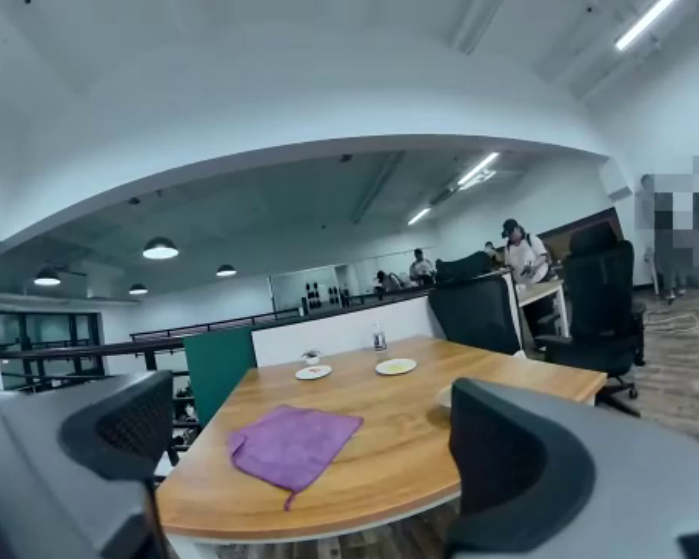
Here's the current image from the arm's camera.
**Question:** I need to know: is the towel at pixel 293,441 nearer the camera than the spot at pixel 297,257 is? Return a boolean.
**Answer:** True

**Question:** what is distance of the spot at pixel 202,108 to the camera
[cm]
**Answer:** Approximately 130.4 cm.

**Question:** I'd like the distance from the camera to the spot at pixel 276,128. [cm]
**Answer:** Approximately 141.5 cm.

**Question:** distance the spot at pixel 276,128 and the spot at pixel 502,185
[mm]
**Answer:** Approximately 5434 mm.

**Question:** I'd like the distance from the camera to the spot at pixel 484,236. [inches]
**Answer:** Estimated at 207.4 in.

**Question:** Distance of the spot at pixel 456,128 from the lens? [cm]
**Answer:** Maybe 175.3 cm.

